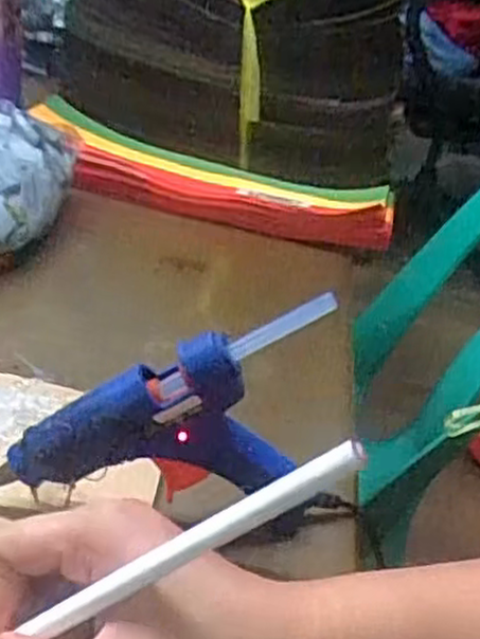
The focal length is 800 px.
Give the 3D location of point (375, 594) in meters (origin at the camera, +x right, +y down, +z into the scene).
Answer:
(0.049, 0.100, 0.280)

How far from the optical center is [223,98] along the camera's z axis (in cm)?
77.9

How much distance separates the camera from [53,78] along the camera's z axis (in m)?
0.933

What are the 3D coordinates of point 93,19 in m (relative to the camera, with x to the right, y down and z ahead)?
(-0.123, -0.244, 0.725)

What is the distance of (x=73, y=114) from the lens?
28.94 inches

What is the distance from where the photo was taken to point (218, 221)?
667 millimetres

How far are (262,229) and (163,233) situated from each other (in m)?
0.079

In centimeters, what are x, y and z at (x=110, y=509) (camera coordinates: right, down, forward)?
(-4.3, 6.3, 26.0)

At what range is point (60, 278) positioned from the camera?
0.618 metres

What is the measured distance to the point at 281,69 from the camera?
0.767m

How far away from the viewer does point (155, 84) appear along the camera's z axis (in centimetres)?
77.4

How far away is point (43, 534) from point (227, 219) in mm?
442

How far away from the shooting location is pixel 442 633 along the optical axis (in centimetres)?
27.4

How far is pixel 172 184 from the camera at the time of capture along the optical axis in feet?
2.210
